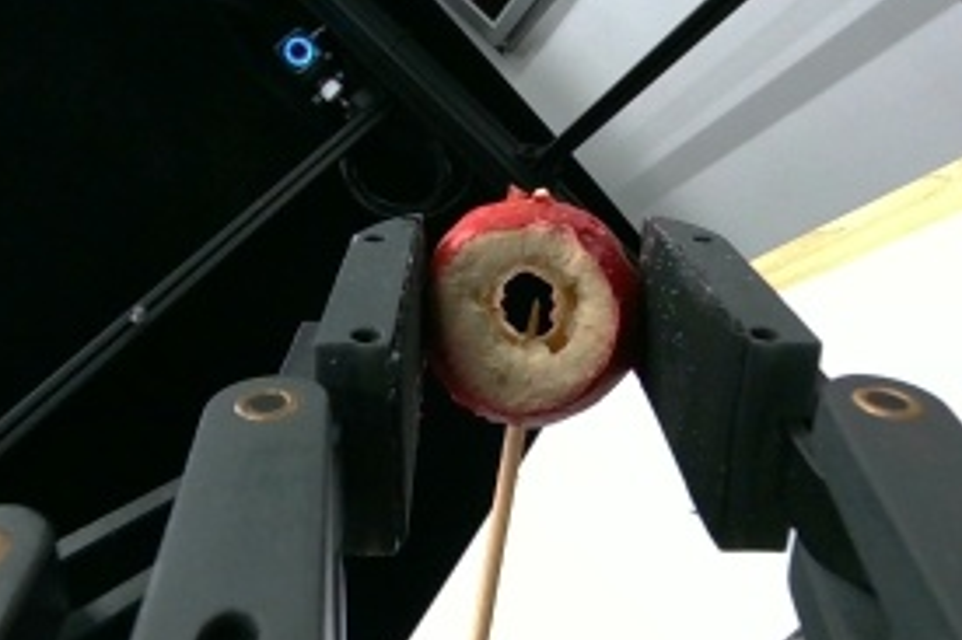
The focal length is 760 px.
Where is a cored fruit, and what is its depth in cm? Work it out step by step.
Pixel: (564, 340)
Opposite edges: (435, 307), (634, 307)
Size in the image = 634 − 435 = 199 px
Physical size ≈ 2.7 cm
Distance from the camera = focal length × physical size / size in the image = 760 × 2.7 / 199 = 10.3 cm
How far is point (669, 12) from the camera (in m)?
1.429
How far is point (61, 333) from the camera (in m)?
1.124
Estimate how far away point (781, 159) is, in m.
1.514
